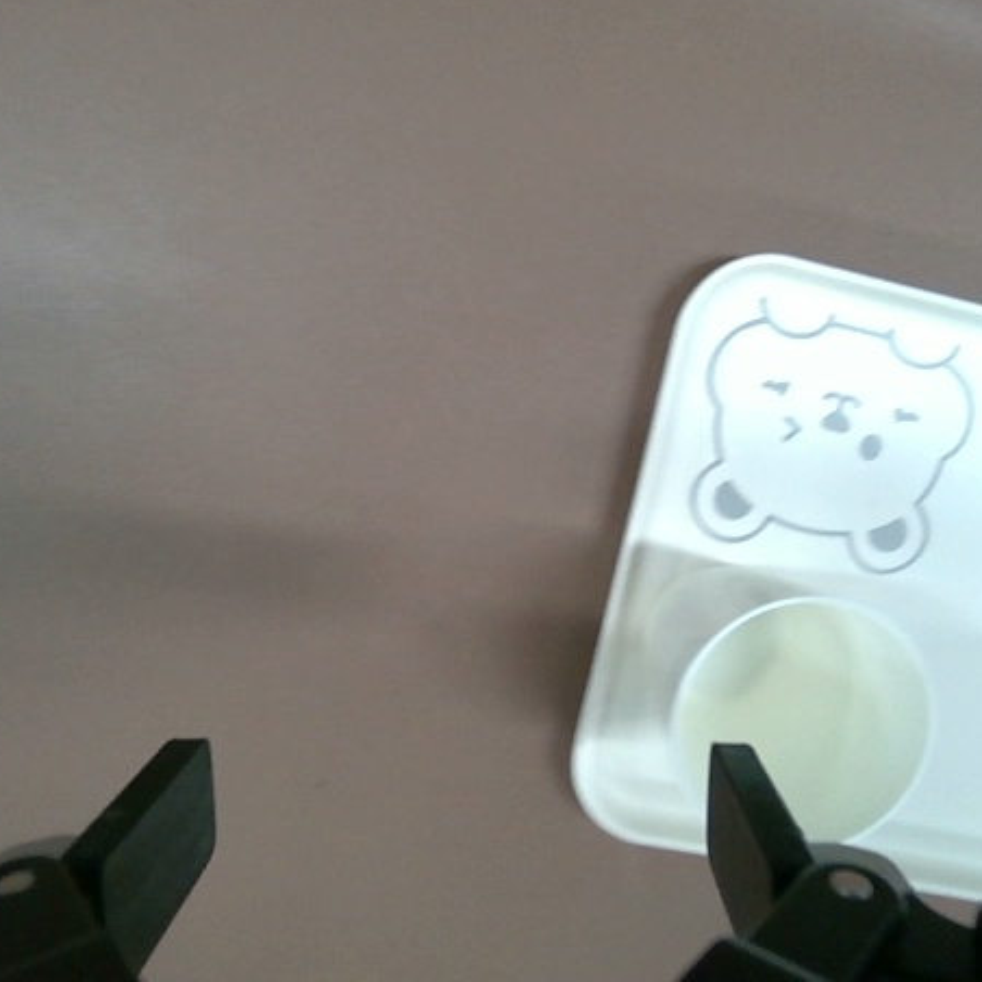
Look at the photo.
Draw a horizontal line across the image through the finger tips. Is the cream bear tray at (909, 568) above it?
yes
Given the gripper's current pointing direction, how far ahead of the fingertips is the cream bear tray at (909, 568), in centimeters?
15.6
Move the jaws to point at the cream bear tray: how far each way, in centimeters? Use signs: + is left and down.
[-16.1, -1.1]
